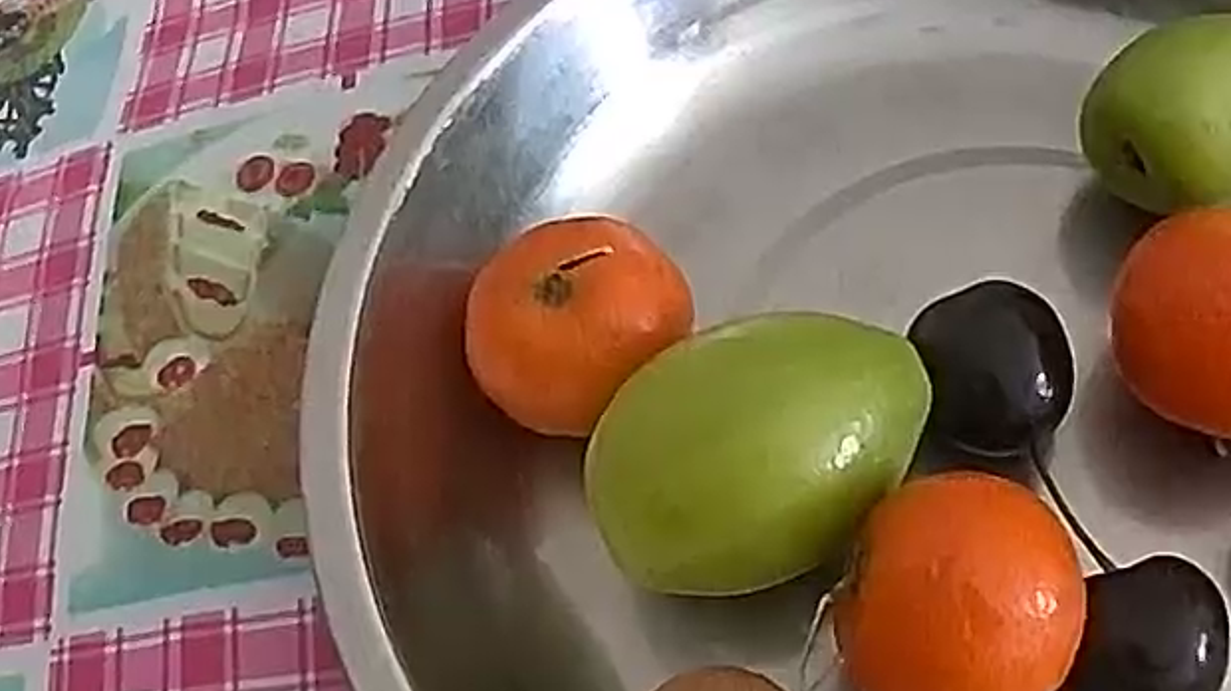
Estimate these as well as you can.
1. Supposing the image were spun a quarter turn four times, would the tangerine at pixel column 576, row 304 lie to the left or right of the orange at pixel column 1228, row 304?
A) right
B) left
B
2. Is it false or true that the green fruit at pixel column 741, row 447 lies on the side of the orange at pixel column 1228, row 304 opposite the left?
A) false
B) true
A
